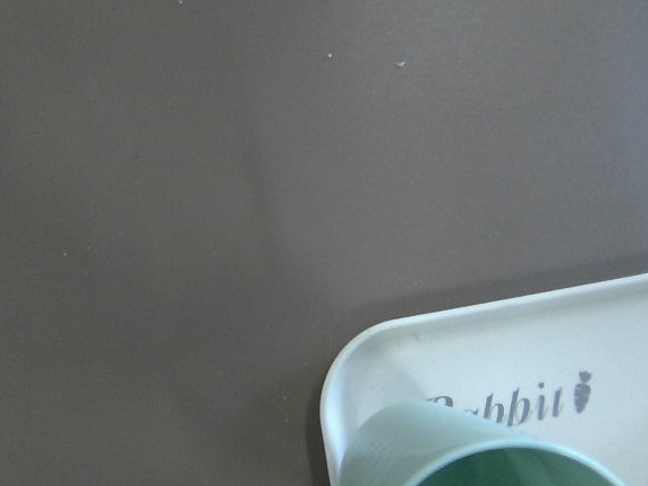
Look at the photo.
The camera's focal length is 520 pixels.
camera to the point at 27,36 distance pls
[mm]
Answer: 211 mm or so.
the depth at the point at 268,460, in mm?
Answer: 208 mm.
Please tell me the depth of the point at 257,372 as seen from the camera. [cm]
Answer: Its depth is about 21.0 cm.
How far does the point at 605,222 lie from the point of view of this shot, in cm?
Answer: Roughly 23.2 cm from the viewpoint.
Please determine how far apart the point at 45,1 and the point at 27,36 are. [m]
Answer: Roughly 0.017 m.
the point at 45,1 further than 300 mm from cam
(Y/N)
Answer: N
